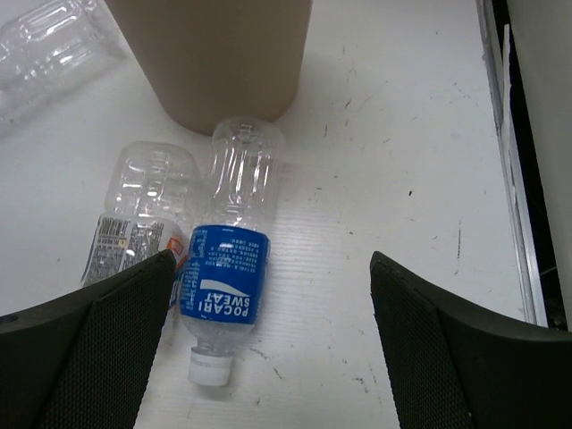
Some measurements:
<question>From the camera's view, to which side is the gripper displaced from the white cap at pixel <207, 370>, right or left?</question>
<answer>right</answer>
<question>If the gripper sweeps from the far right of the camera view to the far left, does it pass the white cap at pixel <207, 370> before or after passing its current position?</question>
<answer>after</answer>
